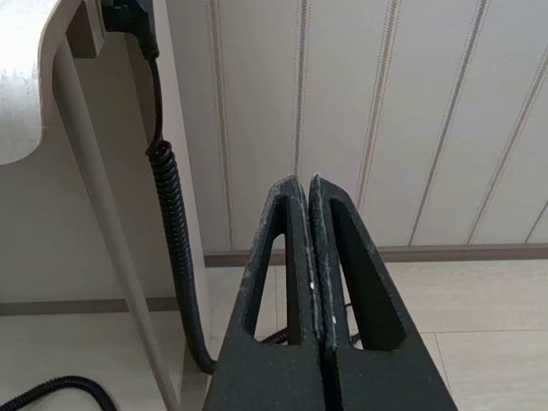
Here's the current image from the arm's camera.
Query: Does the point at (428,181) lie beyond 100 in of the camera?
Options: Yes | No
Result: No
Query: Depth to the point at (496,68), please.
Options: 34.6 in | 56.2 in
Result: 34.6 in
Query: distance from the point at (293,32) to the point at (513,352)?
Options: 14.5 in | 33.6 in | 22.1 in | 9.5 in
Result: 33.6 in
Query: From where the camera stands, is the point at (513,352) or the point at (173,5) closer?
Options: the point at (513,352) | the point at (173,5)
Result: the point at (173,5)
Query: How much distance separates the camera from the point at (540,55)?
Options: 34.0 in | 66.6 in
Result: 34.0 in
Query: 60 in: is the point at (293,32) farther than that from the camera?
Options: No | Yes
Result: No
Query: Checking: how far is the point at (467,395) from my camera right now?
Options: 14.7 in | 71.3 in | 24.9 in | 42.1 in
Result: 42.1 in
